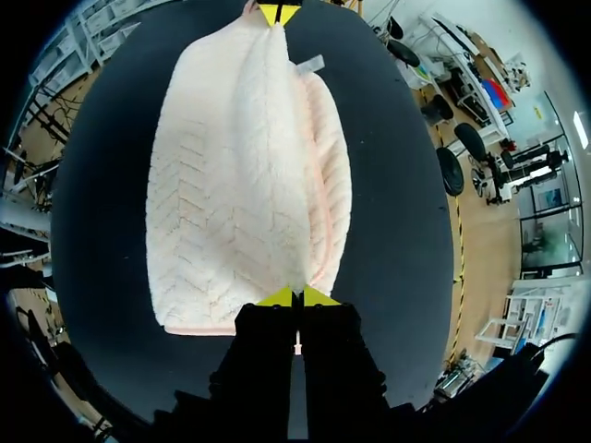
Query: Please report the distance between the lens and pixel (343, 144). I need it in cm.
Result: I'd estimate 19.1 cm.
Query: How far does pixel (407, 187) lie from the point of view of this shot? I need it in cm.
Result: Its depth is about 24.3 cm.
Query: Depth-wise, how much farther is pixel (422, 198) than pixel (342, 249)? I need it in cm.
Result: Roughly 8.1 cm.
Query: Could you estimate how far pixel (386, 333) is from the camera? I need it in cm.
Result: Roughly 20.3 cm from the viewpoint.
